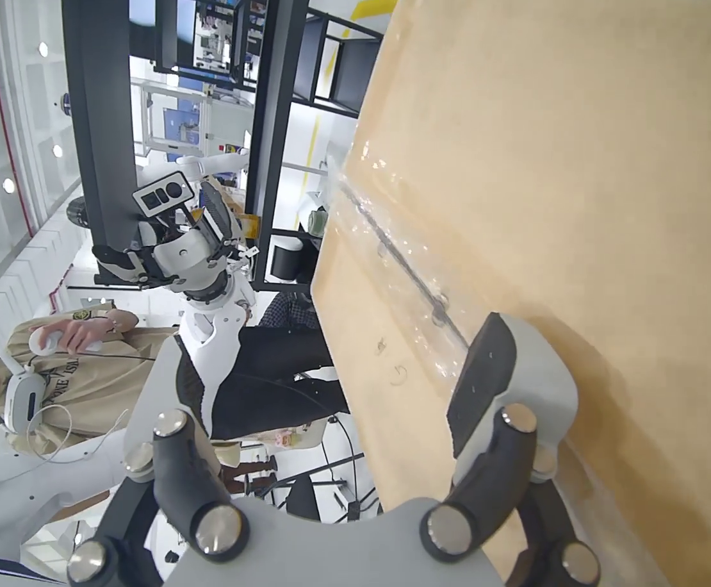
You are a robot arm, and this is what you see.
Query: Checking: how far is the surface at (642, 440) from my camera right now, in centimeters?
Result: 7.1
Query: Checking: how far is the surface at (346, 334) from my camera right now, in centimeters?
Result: 23.3
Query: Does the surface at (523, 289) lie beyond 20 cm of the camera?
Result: No
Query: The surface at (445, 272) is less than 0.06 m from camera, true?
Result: No
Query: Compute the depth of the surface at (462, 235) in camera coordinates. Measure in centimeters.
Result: 13.0
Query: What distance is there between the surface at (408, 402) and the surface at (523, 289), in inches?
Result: 3.5
